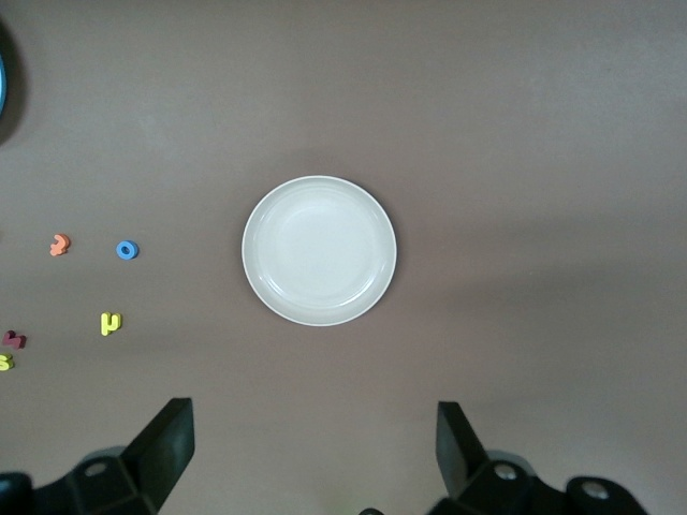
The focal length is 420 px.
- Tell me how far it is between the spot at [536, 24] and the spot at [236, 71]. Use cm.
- About 36.6 cm.
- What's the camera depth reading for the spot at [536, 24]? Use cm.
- About 49.2 cm.
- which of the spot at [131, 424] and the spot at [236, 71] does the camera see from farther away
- The spot at [131, 424].
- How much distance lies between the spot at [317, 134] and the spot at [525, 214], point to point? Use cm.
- About 28.9 cm.
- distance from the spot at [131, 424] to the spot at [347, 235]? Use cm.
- About 44.1 cm.
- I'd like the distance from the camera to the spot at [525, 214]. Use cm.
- About 54.2 cm.
